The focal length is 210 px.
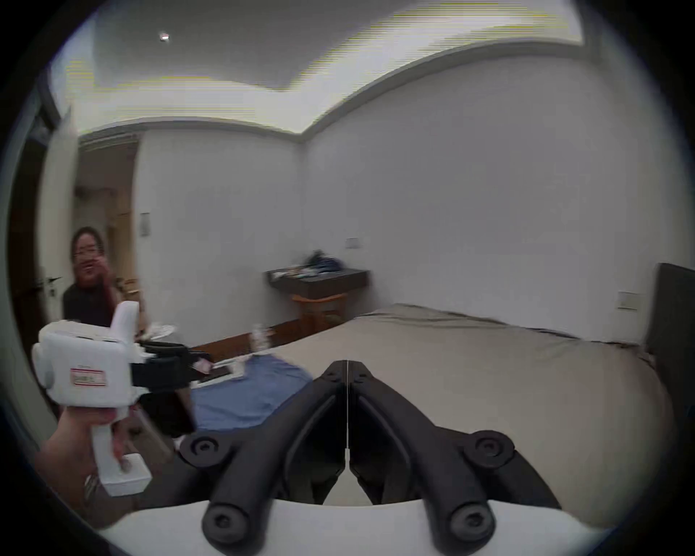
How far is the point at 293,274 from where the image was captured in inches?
67.10

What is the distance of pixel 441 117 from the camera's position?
1.04m

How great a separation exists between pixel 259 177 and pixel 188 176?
0.77 m

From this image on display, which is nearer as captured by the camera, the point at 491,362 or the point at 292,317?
the point at 491,362

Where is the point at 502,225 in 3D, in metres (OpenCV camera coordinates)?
(0.904, -0.309, 0.951)

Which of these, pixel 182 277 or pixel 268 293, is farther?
pixel 268 293

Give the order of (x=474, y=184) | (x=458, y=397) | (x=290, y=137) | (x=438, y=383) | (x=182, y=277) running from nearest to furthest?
(x=458, y=397) < (x=438, y=383) < (x=474, y=184) < (x=182, y=277) < (x=290, y=137)

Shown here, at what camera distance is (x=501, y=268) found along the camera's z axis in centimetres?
99.8

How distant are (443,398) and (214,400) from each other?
30.87 inches

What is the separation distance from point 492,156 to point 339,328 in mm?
1417

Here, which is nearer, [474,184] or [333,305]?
[474,184]

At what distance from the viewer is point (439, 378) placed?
0.66 metres

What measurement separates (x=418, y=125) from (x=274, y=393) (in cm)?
180.2

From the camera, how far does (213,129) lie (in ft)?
4.88

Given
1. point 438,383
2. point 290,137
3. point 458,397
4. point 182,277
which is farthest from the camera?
point 290,137

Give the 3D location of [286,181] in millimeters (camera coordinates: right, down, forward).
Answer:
(-705, -1115, 2138)

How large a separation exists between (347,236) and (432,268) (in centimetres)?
88.7

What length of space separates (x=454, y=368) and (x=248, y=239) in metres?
2.05

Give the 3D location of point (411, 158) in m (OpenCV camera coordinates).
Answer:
(0.468, -0.883, 1.296)

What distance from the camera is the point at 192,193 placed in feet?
4.93

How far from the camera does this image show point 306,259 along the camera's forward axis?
2392mm

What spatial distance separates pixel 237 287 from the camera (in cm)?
190.1

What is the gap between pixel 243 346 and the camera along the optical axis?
1940 mm
